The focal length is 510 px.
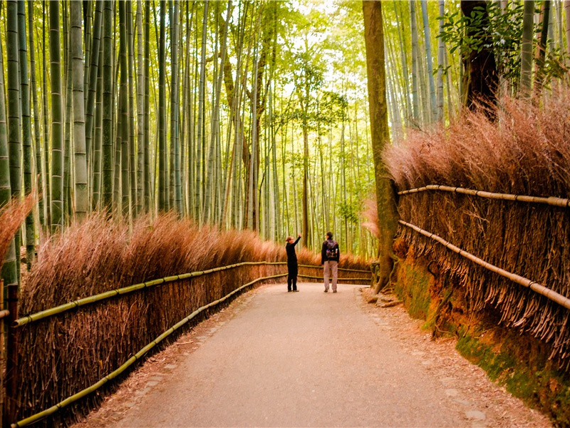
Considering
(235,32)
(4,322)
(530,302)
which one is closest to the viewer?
(4,322)

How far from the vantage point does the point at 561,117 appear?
2724mm

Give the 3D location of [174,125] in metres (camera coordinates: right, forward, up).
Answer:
(-1.51, 6.93, 1.20)

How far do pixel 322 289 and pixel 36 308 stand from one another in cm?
886

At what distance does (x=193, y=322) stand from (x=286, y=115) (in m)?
10.6

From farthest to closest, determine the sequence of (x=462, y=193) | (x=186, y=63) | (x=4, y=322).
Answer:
1. (x=186, y=63)
2. (x=462, y=193)
3. (x=4, y=322)

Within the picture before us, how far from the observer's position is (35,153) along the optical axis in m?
8.37

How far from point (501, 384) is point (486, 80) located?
325 cm

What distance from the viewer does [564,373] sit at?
2.60m

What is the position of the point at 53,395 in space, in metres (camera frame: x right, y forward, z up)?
(-1.22, 2.68, -0.96)

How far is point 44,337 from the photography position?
8.81ft

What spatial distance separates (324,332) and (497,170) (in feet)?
8.79

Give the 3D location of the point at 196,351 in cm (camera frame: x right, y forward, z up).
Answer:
(-82, 473, -127)

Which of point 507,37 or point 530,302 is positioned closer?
point 530,302

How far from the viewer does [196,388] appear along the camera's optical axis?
3582 mm

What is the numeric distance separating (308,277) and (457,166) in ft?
40.9

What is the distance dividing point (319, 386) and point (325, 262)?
6.46m

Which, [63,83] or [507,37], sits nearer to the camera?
[507,37]

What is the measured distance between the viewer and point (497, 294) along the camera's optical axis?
361 centimetres

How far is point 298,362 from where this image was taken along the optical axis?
421 centimetres

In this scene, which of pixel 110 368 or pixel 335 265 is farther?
pixel 335 265

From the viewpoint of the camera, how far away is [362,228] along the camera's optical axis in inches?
826

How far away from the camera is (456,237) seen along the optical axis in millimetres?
4614
